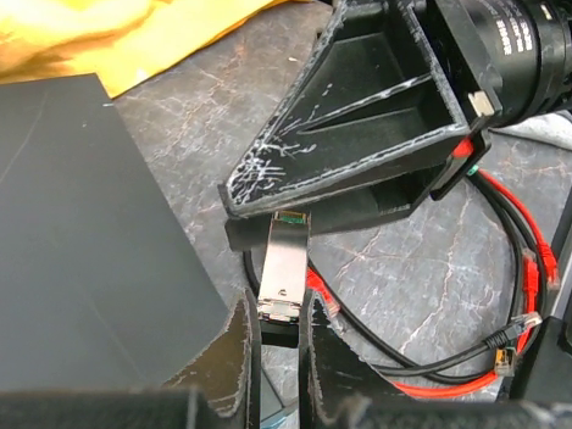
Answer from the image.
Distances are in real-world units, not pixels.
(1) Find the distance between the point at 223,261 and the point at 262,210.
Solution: About 186 millimeters.
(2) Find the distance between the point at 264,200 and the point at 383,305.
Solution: About 220 millimeters.
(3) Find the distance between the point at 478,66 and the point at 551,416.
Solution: About 159 millimeters.
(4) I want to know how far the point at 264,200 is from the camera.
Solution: About 162 millimeters.
